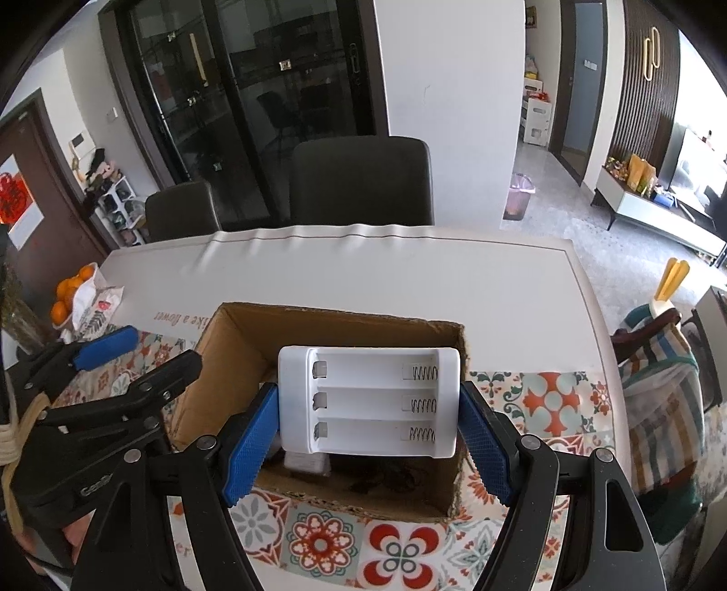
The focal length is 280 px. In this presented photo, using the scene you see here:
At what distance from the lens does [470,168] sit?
1.14 m

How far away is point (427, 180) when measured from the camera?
593 millimetres

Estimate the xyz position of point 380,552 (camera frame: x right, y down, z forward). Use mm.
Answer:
(13, 260, 223)

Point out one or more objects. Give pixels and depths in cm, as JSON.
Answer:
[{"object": "white battery holder", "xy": [368, 400], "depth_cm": 11.0}]

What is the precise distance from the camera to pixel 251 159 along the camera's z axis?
1329mm

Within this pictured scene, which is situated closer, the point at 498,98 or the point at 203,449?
the point at 203,449

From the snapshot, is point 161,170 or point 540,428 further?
point 161,170

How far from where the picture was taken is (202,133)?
123.2cm

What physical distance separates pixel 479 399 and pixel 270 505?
0.998ft

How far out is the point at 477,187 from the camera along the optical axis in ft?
3.99

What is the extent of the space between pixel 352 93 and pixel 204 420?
4.380ft

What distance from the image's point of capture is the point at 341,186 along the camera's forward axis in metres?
0.65

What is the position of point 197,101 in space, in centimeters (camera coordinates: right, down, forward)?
(-98.0, -121.6, 103.5)

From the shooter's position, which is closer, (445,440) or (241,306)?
(445,440)

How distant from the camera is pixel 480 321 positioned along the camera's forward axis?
38.0cm

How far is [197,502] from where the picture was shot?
0.151ft

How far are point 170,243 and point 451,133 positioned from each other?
117.1 centimetres

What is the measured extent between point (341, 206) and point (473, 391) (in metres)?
0.65
